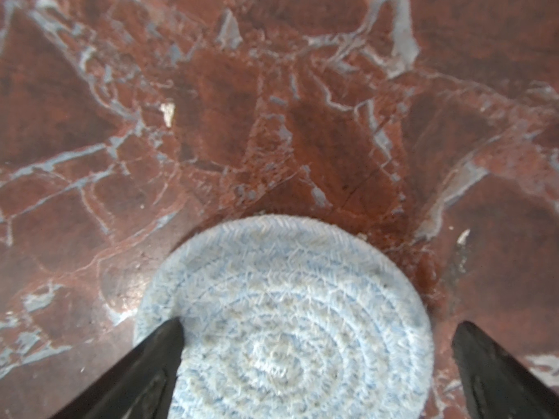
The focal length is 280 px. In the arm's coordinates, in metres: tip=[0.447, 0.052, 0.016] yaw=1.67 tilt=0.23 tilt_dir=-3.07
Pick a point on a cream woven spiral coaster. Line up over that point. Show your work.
Cream woven spiral coaster: pixel (301, 312)
Where the gripper would land: (316, 331)
Error right in the picture ≈ -0.005 m
Error up in the picture ≈ 0.008 m
Picture right, in the arm's axes = (cos(yaw), sin(yaw)) = (cos(1.67), sin(1.67)) = (-0.099, 0.995)
Picture up, in the arm's axes = (-sin(yaw), cos(yaw)) = (-0.995, -0.099)
Move = error right · picture right + error up · picture up = -0.005 · (-0.099, 0.995) + 0.008 · (-0.995, -0.099) = (-0.007, -0.006) m
Goal = tip + move = (0.447, 0.052) + (-0.007, -0.006) = (0.440, 0.046) m
Length of the move = √((-0.007)² + (-0.006)²) = 0.009 m
Lined up before the move (within 0.02 m)? 0.009 < 0.02, so yes
